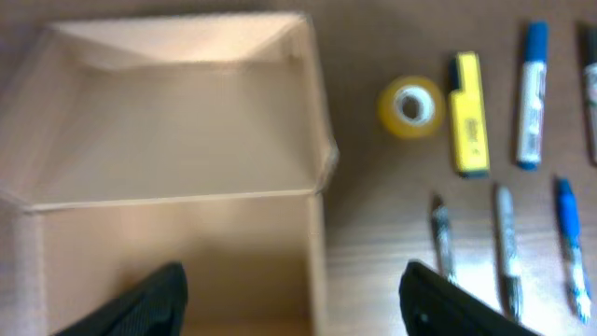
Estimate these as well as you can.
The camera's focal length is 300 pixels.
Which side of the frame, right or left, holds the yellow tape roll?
right
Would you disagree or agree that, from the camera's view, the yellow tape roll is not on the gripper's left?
agree
